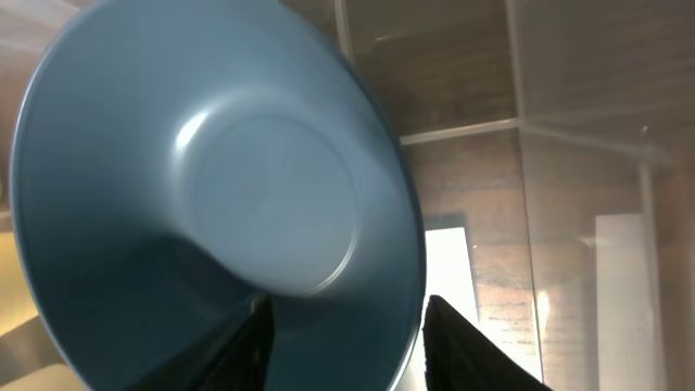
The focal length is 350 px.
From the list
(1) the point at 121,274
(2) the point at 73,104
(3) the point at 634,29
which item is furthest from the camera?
(1) the point at 121,274

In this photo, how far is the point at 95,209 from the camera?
0.548 ft

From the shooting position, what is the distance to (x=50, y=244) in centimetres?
15.5

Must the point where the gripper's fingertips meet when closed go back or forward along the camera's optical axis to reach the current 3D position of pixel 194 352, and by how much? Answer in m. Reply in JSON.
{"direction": "back", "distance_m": 0.033}

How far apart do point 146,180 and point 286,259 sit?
8.2cm

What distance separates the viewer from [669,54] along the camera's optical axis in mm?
124

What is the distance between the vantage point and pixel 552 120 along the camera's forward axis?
139mm

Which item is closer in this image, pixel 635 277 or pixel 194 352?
pixel 194 352

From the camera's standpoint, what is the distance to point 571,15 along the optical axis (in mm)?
131

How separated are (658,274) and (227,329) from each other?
16.0 cm

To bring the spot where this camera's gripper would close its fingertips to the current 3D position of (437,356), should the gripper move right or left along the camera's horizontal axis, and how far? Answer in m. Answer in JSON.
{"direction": "right", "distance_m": 0.022}

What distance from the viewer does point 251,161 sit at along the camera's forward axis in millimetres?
176

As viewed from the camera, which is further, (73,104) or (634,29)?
(73,104)

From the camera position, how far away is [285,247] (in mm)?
179

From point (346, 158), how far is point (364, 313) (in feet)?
0.22

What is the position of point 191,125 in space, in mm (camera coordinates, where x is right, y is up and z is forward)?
(-77, 35, 177)

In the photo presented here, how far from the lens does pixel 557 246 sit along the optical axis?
14.6 centimetres

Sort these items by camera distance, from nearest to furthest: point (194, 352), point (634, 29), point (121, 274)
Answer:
point (194, 352), point (634, 29), point (121, 274)

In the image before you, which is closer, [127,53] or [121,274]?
[127,53]

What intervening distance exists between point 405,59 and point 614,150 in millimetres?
90

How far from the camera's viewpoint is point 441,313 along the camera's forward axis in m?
0.08

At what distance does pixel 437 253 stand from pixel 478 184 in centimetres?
3.6

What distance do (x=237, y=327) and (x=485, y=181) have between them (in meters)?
0.12

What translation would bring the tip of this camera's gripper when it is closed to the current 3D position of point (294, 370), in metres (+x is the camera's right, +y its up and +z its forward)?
(-0.020, -0.039, 0.051)

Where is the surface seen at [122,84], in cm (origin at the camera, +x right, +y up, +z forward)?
(-9.7, 4.8, 15.3)

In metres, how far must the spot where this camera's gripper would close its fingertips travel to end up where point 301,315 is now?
0.08

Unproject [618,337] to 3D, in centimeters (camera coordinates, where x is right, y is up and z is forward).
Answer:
(11.3, -5.9, 14.3)
